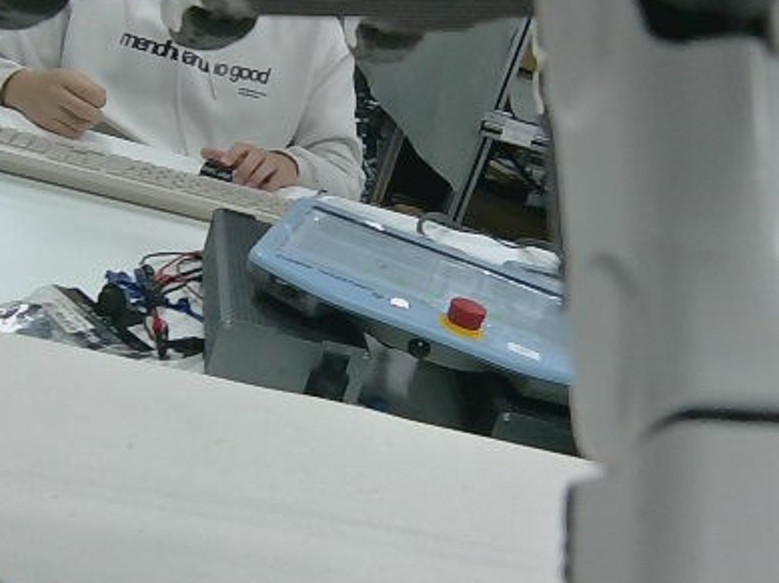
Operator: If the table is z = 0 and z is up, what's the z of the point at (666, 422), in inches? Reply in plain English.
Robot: Measured up from the table, the point at (666, 422) is at 10.0 inches.
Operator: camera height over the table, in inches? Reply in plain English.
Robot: The camera is 11.3 inches above the table.
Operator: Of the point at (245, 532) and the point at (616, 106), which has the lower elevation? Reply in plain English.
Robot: Of the point at (245, 532) and the point at (616, 106), the point at (245, 532) is lower.
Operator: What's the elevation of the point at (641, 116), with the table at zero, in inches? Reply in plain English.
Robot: The point at (641, 116) is 10.9 inches above the table.
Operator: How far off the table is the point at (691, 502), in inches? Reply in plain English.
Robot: The point at (691, 502) is 9.6 inches above the table.
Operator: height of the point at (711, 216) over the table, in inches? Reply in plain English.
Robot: The point at (711, 216) is 10.7 inches above the table.
